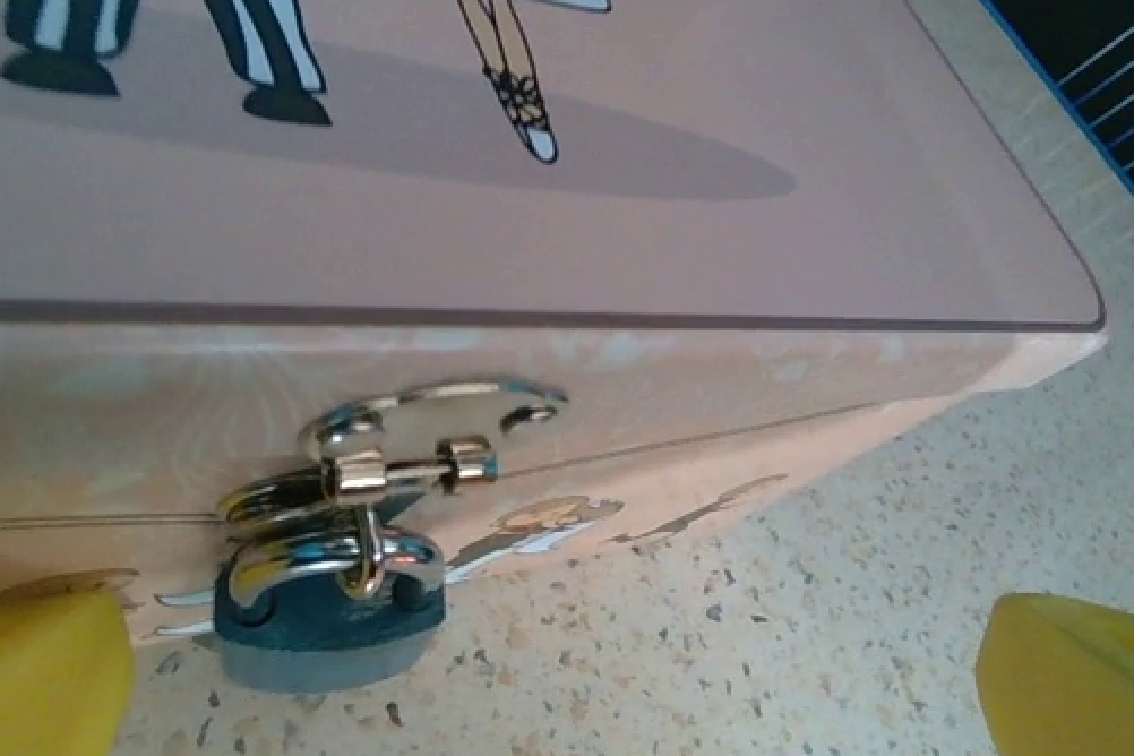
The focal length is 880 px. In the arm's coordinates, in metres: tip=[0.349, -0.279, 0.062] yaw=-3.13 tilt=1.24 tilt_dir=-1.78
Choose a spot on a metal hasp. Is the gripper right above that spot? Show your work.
Metal hasp: at (408, 462)
Going straight down, the gripper lands at: (359, 742)
Gap right in the picture ≈ -0.024 m, after correcting for the viewing angle (in raw pixels, the point is right of the landing spot)
Gap up in the picture ≈ 0.006 m
Picture right, in the arm's axes = (cos(yaw), sin(yaw)) = (cos(-3.13), sin(-3.13)) = (-1.000, -0.012)
Picture up, in the arm's axes = (-sin(yaw), cos(yaw)) = (0.012, -1.000)
Move = gap right × picture right + gap up × picture up = -0.024 × (-1.000, -0.012) + 0.006 × (0.012, -1.000) = (0.024, -0.006) m
Goal = tip + move = (0.349, -0.279) + (0.024, -0.006) = (0.373, -0.285) m
Distance to move = √(0.024² + (-0.006)²) = 0.025 m
Lined up (within 0.02 m)? 0.025 ≥ 0.02, so no
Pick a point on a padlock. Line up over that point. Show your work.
Padlock: at (329, 628)
Going straight down, the gripper lands at: (359, 742)
Gap right in the picture ≈ -0.022 m
Gap up in the picture ≈ -0.001 m
Picture right, in the arm's axes = (cos(yaw), sin(yaw)) = (cos(-3.13), sin(-3.13)) = (-1.000, -0.012)
Picture up, in the arm's axes = (-sin(yaw), cos(yaw)) = (0.012, -1.000)
Move = gap right × picture right + gap up × picture up = -0.022 × (-1.000, -0.012) + (-0.001) × (0.012, -1.000) = (0.022, 0.001) m
Goal = tip + move = (0.349, -0.279) + (0.022, 0.001) = (0.371, -0.278) m
Distance to move = √(0.022² + 0.001²) = 0.022 m
Lined up before moving (within 0.02 m)? 0.022 ≥ 0.02, so no
